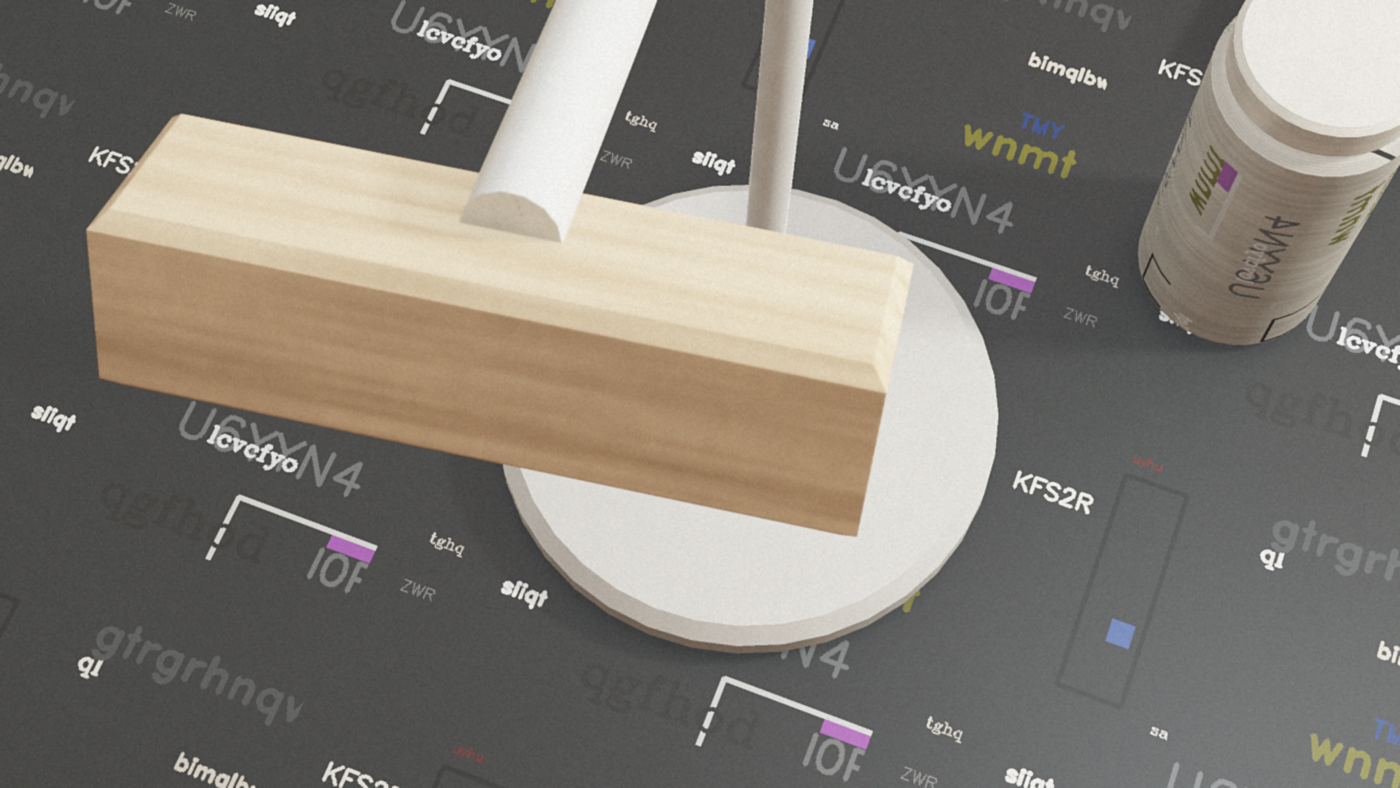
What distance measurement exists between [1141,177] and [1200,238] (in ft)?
0.272

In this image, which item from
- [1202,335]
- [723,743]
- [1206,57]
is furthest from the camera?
[1206,57]

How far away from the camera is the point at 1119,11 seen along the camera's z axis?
2.572 ft

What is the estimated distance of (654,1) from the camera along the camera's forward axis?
0.905 feet

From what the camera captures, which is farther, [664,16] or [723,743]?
[664,16]

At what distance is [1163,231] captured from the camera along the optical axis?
0.701 meters

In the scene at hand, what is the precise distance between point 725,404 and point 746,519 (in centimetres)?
45.2

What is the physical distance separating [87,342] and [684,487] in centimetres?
52.8

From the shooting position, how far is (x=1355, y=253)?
74.4 cm

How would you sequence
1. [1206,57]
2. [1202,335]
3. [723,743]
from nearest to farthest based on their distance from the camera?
[723,743] → [1202,335] → [1206,57]

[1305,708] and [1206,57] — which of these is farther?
[1206,57]

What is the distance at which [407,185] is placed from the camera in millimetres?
249

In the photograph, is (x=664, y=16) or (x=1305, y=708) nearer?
(x=1305, y=708)

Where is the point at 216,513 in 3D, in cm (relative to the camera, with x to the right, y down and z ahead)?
(-15.8, 3.9, 70.6)

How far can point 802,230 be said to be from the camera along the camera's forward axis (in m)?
0.727

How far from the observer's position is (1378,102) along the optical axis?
0.606 metres

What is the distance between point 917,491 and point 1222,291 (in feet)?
0.385

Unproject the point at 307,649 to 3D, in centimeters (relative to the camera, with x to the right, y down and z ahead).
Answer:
(-12.5, 8.1, 68.7)

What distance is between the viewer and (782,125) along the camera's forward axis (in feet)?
1.910

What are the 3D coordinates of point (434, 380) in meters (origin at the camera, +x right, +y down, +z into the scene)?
(-0.030, -0.002, 0.242)

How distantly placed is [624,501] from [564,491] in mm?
20

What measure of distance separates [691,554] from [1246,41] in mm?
229

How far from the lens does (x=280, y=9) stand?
2.572 ft
